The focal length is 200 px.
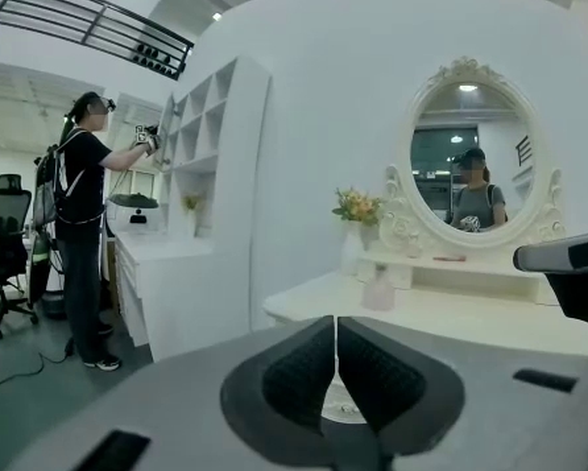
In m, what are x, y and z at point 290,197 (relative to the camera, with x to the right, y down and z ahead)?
(-0.019, -0.189, 0.978)

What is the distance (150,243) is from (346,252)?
1.08 metres

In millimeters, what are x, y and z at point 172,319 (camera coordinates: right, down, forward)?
(-557, 379, 828)

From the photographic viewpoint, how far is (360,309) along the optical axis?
0.42m

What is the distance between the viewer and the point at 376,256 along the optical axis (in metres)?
0.61

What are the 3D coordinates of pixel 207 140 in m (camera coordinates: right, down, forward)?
(-0.559, -0.583, 1.157)

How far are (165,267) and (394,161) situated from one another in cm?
101.1

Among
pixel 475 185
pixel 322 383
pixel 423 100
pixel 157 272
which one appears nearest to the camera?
pixel 322 383

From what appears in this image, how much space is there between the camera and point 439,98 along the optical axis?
0.52m

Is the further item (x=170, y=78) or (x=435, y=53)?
(x=170, y=78)

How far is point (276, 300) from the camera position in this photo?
0.47 meters

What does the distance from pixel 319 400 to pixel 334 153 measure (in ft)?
2.88

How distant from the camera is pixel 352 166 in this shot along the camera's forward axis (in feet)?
2.53

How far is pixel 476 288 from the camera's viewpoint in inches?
17.59

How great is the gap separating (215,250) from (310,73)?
1.06 meters

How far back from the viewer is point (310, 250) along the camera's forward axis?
3.002 ft

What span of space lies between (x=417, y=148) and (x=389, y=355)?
760 mm

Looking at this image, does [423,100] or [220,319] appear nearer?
[423,100]

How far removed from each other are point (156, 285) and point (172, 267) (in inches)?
4.02

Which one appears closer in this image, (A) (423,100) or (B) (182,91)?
(A) (423,100)

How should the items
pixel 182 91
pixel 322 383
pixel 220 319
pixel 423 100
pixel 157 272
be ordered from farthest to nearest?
pixel 182 91
pixel 220 319
pixel 157 272
pixel 423 100
pixel 322 383

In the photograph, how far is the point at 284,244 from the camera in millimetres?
1012

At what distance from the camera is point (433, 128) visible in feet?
1.81
